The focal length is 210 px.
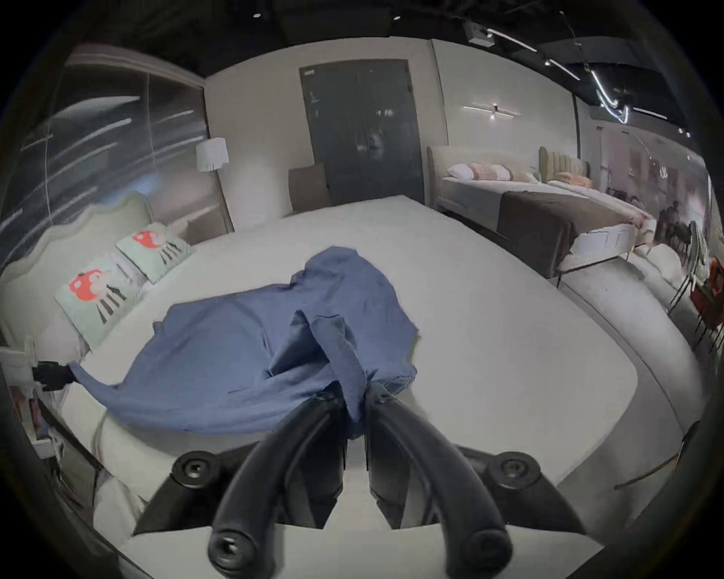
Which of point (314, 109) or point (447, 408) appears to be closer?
point (447, 408)

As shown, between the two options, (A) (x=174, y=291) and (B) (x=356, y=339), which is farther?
(A) (x=174, y=291)

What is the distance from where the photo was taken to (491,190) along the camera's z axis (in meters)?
1.554

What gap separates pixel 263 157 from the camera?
2.279 meters

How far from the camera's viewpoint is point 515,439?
0.507 ft

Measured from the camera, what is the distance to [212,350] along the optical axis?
1.089ft

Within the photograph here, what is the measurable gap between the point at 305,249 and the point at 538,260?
148.6cm

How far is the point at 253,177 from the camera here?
7.841 ft

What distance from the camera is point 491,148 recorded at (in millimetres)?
2417

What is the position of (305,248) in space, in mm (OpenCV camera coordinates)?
(-196, -148, 720)

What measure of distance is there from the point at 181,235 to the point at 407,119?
305.7cm

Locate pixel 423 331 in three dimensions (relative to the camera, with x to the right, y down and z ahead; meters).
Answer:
(0.096, 0.064, 0.323)

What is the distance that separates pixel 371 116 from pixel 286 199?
1611mm

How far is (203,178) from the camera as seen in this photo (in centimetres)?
193.2

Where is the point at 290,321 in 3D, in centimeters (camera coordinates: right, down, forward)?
(-12.7, 5.5, 36.5)

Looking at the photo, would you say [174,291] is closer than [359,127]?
Yes

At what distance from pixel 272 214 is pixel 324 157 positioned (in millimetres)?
1042

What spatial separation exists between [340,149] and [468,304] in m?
2.833

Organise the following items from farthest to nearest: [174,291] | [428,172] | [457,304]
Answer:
[428,172] > [174,291] > [457,304]

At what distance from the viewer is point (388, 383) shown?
23.0 cm

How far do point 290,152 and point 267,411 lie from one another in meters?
2.984

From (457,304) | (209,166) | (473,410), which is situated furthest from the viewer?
(209,166)

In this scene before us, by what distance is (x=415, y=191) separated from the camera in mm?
2839
